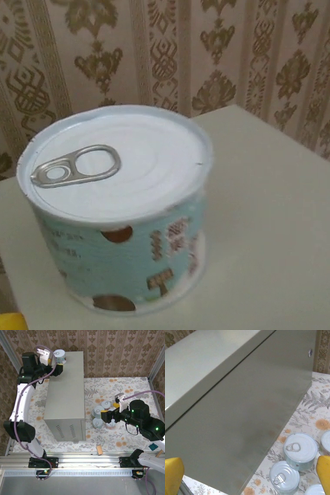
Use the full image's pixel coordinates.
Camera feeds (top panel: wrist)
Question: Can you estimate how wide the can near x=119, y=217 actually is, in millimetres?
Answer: 68

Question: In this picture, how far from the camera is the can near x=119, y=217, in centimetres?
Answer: 11.1

